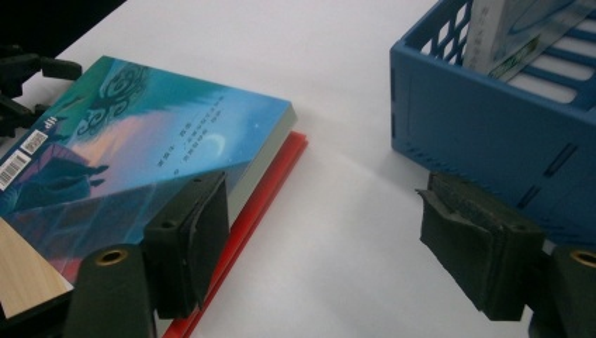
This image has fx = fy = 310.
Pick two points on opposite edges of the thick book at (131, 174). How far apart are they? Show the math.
Physical size ≈ 16.8 cm
Edges: (49, 262), (217, 84)
Apparent size = √((217 - 49)² + (262 - 84)²) = 245 px
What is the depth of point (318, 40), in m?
0.303
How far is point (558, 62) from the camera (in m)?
0.219
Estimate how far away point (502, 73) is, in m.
0.207
